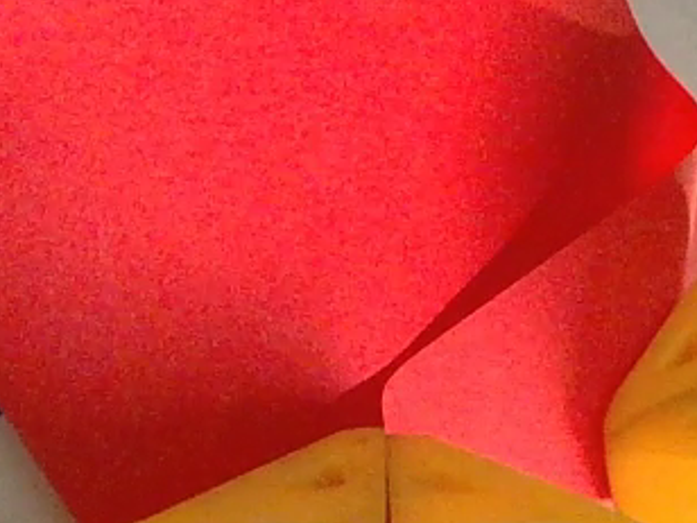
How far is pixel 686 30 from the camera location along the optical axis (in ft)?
0.435

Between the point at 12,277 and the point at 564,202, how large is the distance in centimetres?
6.7

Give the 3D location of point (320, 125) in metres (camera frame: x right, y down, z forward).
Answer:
(-0.003, -0.015, 0.095)

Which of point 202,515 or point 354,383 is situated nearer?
point 202,515

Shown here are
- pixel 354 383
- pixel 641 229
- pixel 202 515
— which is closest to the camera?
pixel 202 515

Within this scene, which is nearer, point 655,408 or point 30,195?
point 30,195

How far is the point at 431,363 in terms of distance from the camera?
10.3 cm

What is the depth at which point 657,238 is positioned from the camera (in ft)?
0.393

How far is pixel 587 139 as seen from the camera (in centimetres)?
11.7

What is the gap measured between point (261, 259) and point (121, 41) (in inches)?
1.01

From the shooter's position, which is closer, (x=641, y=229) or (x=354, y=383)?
(x=354, y=383)

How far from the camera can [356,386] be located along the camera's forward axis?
0.099 metres

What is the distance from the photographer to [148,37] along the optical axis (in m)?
0.084

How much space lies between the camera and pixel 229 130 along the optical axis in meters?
0.089

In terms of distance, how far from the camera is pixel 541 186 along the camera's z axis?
113 millimetres

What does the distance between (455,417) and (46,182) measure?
5.3 centimetres

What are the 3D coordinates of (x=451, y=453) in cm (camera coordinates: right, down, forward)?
(1.0, 1.8, 8.7)

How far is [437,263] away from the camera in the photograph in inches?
4.11

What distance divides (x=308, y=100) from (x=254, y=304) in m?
0.022

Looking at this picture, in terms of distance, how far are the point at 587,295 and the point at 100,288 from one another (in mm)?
61

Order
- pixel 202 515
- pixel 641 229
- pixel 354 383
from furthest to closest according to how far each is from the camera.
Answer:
pixel 641 229, pixel 354 383, pixel 202 515

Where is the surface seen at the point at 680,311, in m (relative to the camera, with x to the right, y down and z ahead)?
(0.042, 0.006, 0.115)

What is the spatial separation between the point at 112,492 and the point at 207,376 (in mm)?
13
